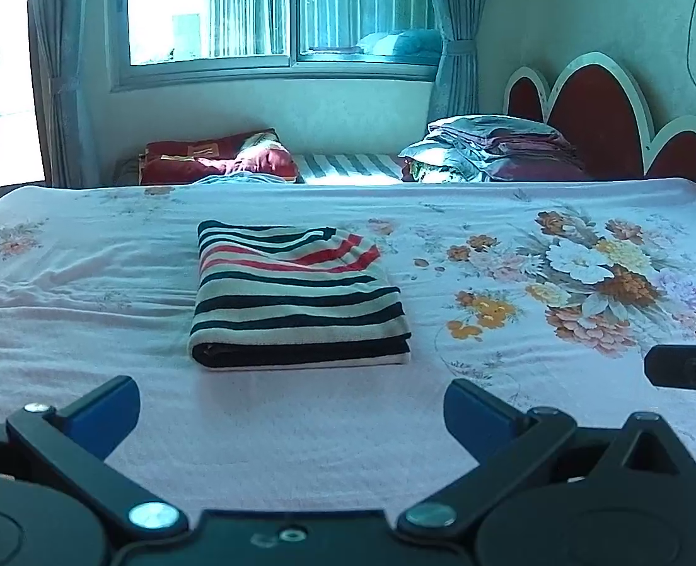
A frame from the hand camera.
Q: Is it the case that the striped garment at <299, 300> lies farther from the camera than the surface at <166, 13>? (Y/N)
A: N
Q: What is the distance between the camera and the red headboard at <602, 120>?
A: 1.7 m
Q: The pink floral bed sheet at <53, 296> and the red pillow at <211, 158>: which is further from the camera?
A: The red pillow
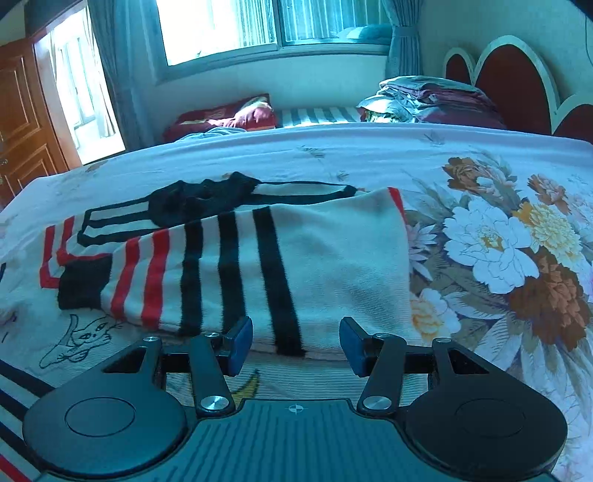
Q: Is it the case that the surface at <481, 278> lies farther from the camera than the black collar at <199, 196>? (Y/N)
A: N
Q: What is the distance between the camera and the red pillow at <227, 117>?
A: 1.4 m
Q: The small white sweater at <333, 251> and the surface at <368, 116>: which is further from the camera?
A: The surface at <368, 116>
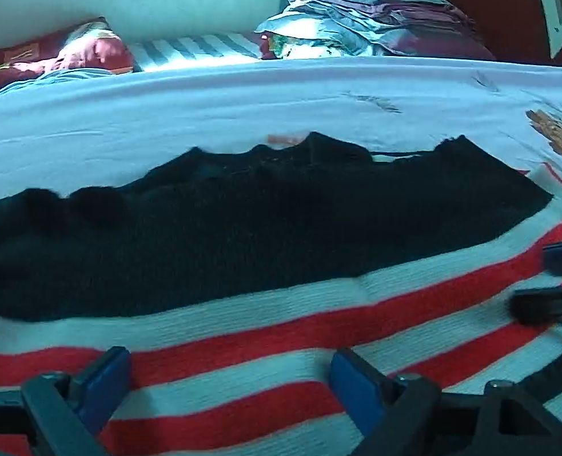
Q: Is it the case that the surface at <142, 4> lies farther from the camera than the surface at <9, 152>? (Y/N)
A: Y
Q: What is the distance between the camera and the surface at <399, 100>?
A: 0.4 m
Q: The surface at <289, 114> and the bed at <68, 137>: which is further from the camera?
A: The surface at <289, 114>
